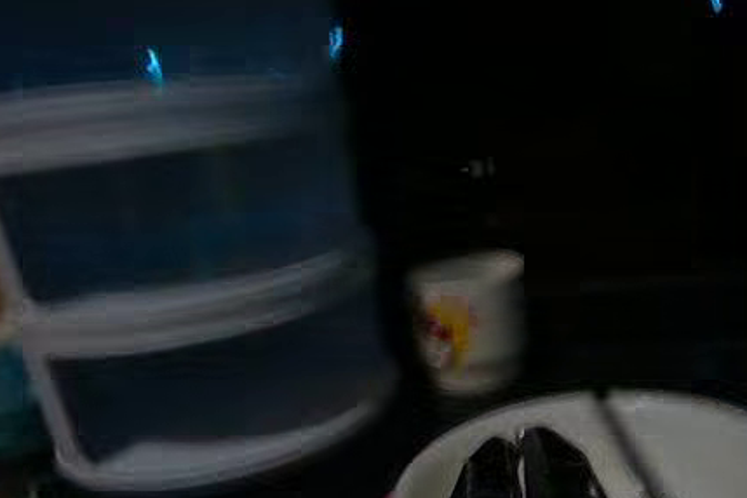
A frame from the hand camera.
the cup at pixel (471, 326) width across = 2.9 inches
the cup at pixel (471, 326) depth from viewpoint = 18.9 inches
